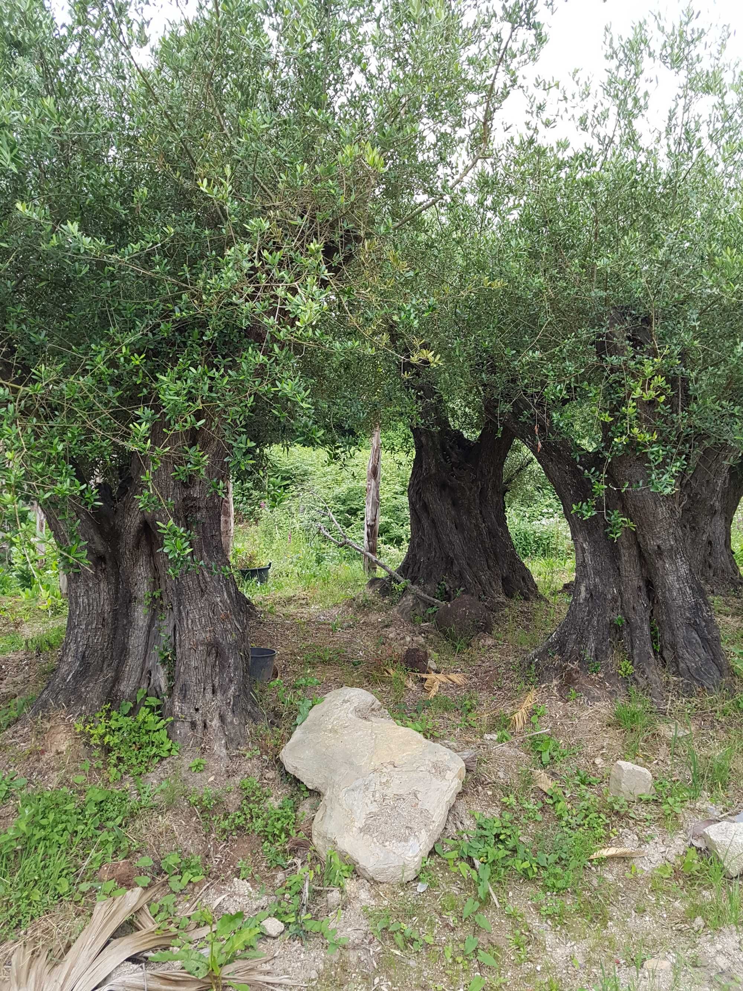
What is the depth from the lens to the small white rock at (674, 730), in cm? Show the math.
Edge pixels: (660, 734), (689, 728)
Real size across the view ~ 28.4 cm
Apparent size = sqrt((689 - 660)**2 + (734 - 728)**2) = 30 px
Focal length ~ 620 px
Distance = focal length * real size / apparent size = 620 * 28.4 / 30 = 586.9 cm
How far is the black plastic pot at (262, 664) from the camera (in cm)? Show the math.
Edge pixels: (262, 647), (262, 682)
Real size across the view ~ 40.6 cm
Apparent size = 682 - 647 = 35 px
Distance = focal length * real size / apparent size = 620 * 40.6 / 35 = 719.2 cm
